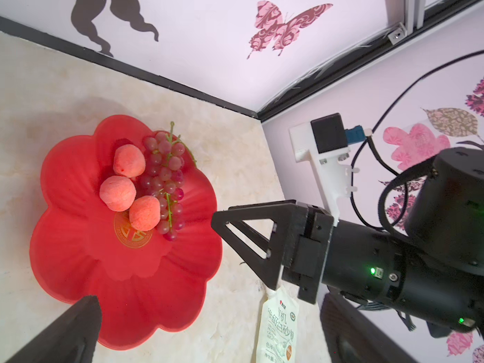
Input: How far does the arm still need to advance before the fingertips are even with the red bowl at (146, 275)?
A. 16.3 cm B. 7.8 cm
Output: A
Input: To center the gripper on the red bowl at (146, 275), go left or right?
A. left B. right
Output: A
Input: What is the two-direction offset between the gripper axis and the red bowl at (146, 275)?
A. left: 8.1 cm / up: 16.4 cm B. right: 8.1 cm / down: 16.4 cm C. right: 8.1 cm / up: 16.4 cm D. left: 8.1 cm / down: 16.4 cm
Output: D
